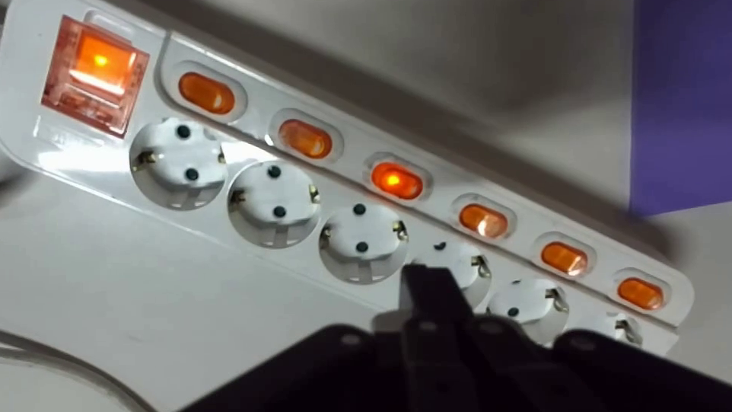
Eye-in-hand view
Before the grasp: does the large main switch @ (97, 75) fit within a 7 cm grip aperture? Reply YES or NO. YES.
